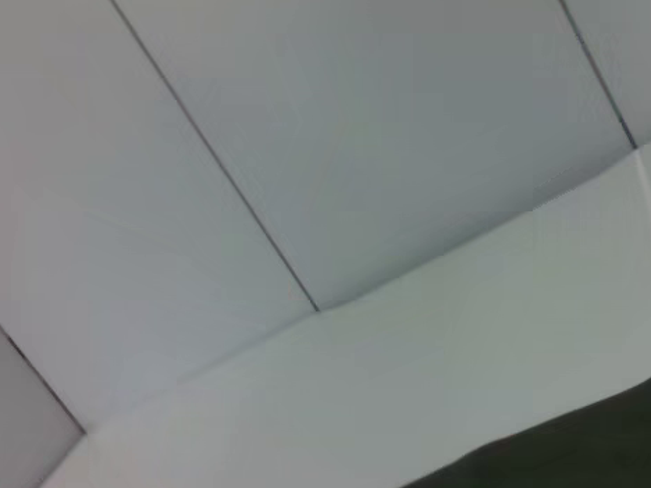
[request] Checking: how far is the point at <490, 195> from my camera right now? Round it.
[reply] Around 93 cm
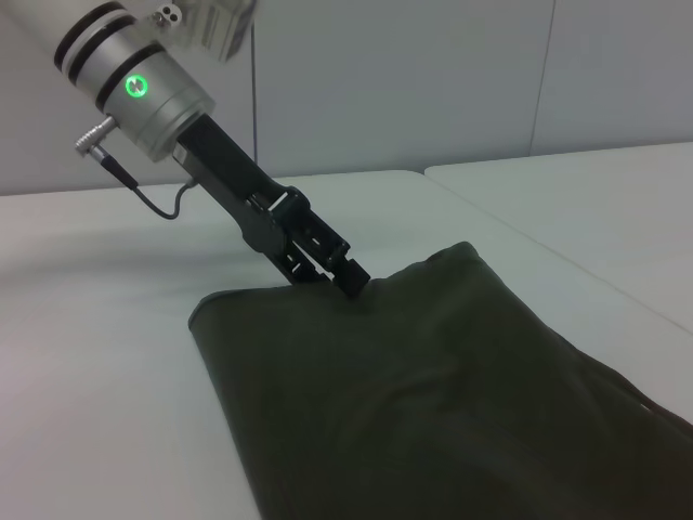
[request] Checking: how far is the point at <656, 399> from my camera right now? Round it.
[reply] Around 40 cm
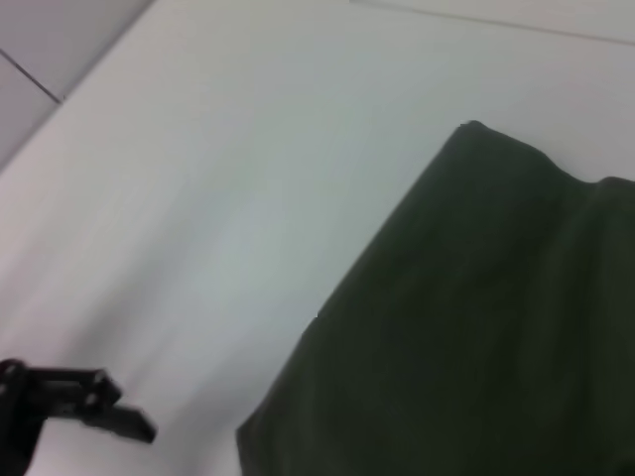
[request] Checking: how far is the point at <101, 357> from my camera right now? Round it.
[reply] Around 45 cm
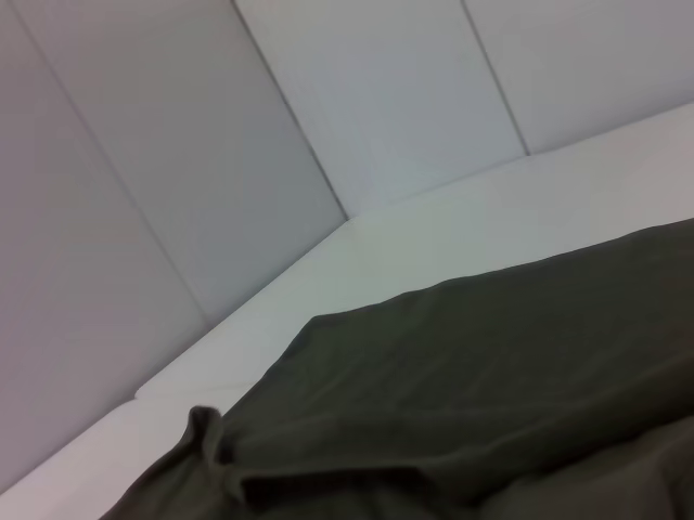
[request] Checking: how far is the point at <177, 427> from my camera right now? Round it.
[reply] Around 71 cm
